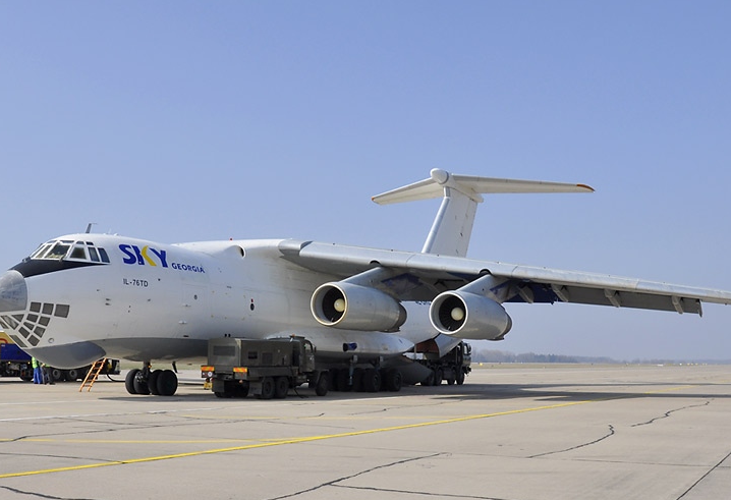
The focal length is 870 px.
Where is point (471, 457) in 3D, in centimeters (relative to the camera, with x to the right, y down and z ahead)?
(110, 214, 894)

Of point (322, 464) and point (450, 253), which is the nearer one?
point (322, 464)

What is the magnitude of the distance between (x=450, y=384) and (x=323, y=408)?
14.9m

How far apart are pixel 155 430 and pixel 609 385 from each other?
77.3 ft

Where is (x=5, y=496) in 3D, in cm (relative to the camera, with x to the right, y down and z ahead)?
(-257, 176, 611)

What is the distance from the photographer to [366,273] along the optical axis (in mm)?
22262

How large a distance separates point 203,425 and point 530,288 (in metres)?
13.3

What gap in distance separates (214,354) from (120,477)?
12.4 meters

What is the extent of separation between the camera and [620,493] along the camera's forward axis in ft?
22.5

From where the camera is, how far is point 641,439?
11136 millimetres

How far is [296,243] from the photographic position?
22919 millimetres

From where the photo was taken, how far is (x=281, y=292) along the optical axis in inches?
907

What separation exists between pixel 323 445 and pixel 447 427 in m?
3.15

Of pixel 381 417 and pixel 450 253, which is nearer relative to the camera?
pixel 381 417

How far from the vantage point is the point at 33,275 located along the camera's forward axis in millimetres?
17261

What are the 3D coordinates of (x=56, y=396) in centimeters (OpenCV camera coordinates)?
(-701, 333, 1951)

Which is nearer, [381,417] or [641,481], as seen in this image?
[641,481]

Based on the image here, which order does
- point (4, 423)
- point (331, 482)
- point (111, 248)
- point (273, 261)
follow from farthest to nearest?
point (273, 261) → point (111, 248) → point (4, 423) → point (331, 482)

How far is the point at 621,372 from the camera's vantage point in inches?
2498

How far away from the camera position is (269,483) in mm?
6984

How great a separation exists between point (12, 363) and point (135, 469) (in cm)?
2595

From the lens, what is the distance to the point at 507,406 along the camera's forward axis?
17717mm

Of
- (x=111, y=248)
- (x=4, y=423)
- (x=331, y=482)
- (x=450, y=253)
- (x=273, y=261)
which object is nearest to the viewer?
(x=331, y=482)
